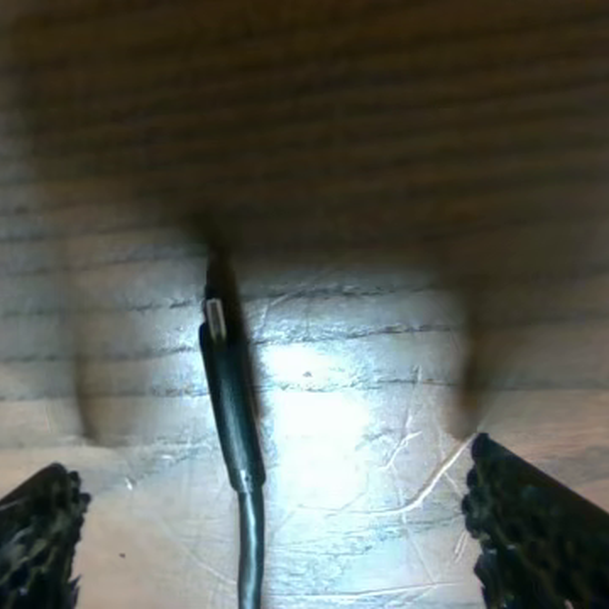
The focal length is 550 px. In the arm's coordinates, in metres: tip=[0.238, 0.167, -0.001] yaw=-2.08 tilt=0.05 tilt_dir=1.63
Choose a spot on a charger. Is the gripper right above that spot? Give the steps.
Charger: at (230, 406)
Spot straight below the gripper: (256, 469)
Offset right in the image ≈ -0.004 m
Offset up in the image ≈ 0.015 m
Image right, in the arm's axes = (cos(yaw), sin(yaw)) = (cos(-2.08), sin(-2.08)) = (-0.487, -0.873)
Image up, in the arm's axes = (-sin(yaw), cos(yaw)) = (0.873, -0.487)
Move = offset right × image right + offset up × image up = -0.004 × (-0.487, -0.873) + 0.015 × (0.873, -0.487) = (0.015, -0.004) m
New position = tip + move = (0.238, 0.167) + (0.015, -0.004) = (0.253, 0.163) m
Distance to move = √(0.015² + (-0.004)²) = 0.016 m
Lined up (within 0.02 m)? 0.016 < 0.02, so yes
